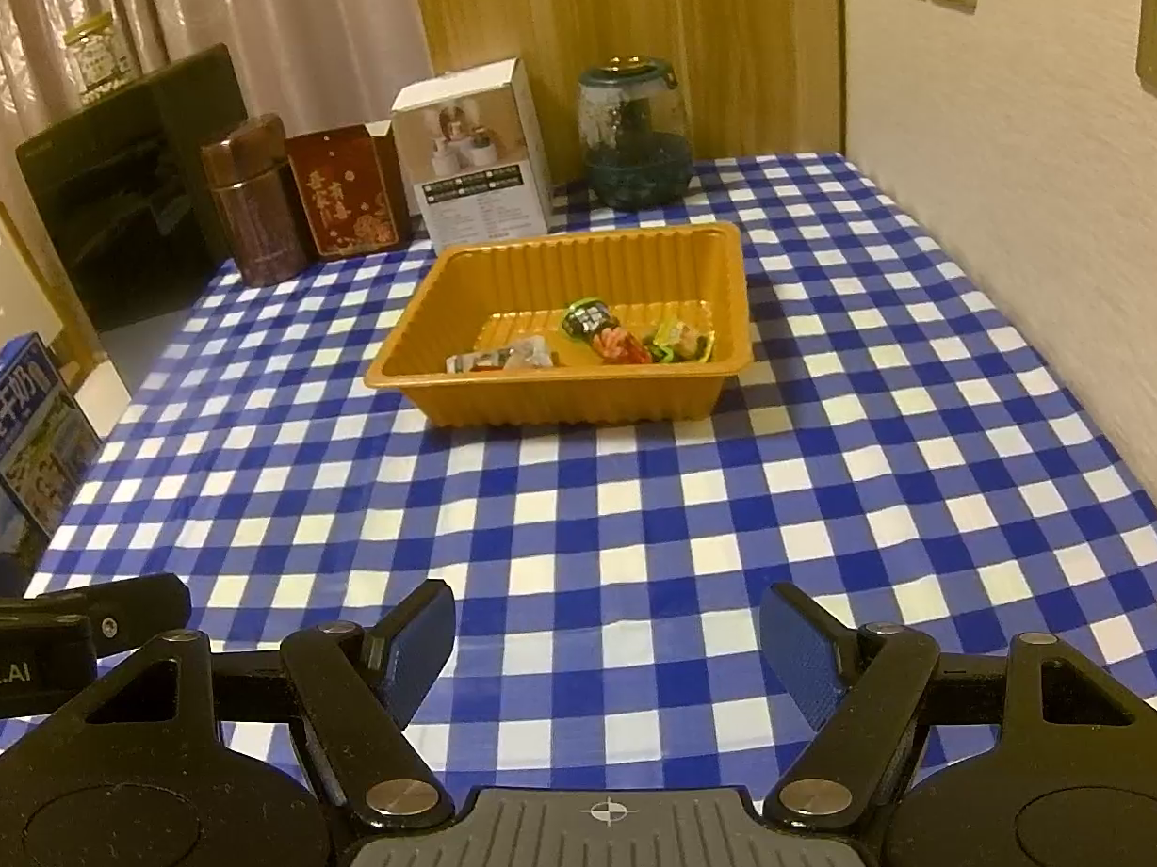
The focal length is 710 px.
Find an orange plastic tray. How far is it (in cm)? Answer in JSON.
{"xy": [480, 298], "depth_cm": 64.4}
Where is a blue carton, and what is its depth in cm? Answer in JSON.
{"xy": [15, 422], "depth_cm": 78.6}
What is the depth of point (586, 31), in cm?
73.9
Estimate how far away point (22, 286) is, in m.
1.200
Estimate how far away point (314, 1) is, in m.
1.353
